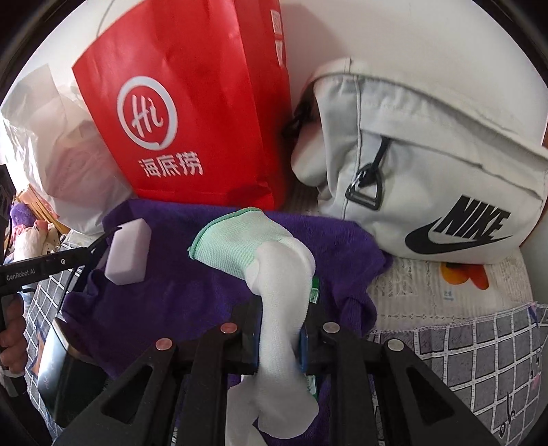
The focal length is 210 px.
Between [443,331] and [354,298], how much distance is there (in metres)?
0.11

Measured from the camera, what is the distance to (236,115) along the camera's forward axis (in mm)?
147

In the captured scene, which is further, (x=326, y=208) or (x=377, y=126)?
(x=326, y=208)

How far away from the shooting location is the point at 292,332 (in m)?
0.08

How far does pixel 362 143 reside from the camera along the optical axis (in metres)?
0.15

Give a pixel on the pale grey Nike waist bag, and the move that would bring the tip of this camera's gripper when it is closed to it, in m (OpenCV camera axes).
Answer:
(428, 172), offset (0.115, -0.084, 0.000)

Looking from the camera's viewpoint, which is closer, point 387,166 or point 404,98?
point 404,98

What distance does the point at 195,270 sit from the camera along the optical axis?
0.21 m

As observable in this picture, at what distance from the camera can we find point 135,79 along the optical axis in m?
0.12

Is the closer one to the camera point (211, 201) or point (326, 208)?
point (326, 208)

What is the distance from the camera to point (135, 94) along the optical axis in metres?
0.13

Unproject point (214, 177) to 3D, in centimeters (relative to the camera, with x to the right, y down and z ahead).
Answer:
(-6.5, -5.6, 20.0)

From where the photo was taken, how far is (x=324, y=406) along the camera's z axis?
10.6cm

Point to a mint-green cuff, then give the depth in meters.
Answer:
(233, 239), 0.125 meters

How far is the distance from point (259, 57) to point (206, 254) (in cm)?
15.8

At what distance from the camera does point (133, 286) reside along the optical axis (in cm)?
20.6

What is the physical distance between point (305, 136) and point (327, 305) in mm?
164

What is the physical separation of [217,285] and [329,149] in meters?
0.17

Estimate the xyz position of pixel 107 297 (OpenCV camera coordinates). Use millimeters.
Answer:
(-221, 83, 197)
